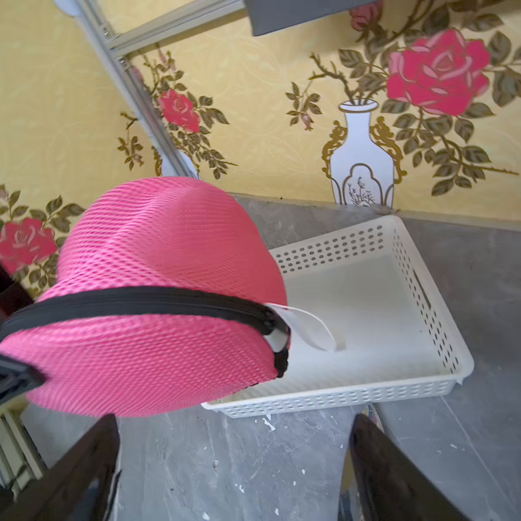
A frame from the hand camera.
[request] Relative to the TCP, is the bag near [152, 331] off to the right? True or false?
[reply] False
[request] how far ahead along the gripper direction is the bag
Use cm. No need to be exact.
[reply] 5
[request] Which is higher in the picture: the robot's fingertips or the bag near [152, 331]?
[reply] The bag near [152, 331]
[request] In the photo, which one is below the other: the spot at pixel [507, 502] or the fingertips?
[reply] The spot at pixel [507, 502]
